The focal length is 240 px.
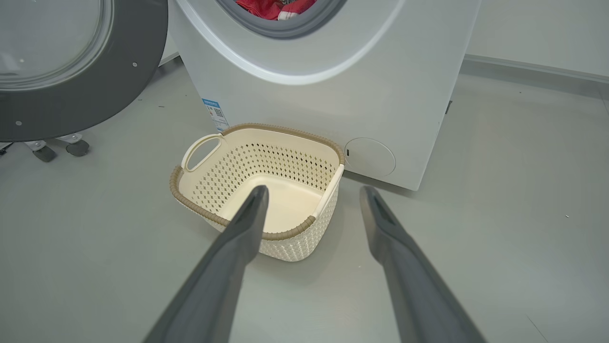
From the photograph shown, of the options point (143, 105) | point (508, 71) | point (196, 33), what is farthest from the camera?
point (143, 105)

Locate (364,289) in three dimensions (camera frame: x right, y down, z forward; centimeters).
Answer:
(9.7, 19.1, 37.4)

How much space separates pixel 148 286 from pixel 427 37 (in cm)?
58.0

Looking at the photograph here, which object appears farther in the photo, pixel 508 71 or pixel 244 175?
pixel 508 71

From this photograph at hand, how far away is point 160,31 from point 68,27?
13.0 centimetres

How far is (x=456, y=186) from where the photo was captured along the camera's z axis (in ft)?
1.616

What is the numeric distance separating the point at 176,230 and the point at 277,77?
379mm

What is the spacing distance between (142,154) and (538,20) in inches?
46.31

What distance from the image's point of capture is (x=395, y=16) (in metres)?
0.276

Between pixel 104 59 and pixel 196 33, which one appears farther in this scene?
pixel 196 33

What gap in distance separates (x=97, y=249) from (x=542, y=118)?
1.133 m

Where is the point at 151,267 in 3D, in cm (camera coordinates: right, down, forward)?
(-29.1, 18.7, 44.1)

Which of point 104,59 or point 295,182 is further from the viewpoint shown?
point 295,182

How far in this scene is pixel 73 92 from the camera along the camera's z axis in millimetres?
358

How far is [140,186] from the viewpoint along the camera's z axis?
1.996 feet

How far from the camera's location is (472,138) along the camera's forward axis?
1.918 feet

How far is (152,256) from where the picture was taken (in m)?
0.459

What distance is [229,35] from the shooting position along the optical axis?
17.48 inches

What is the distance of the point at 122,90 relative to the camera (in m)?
0.410

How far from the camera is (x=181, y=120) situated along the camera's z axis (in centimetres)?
81.6

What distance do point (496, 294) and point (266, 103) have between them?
0.521 metres

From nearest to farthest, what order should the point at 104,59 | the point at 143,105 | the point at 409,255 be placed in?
the point at 409,255 < the point at 104,59 < the point at 143,105

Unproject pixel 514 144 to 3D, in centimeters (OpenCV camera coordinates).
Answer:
(51.1, -6.2, 55.6)
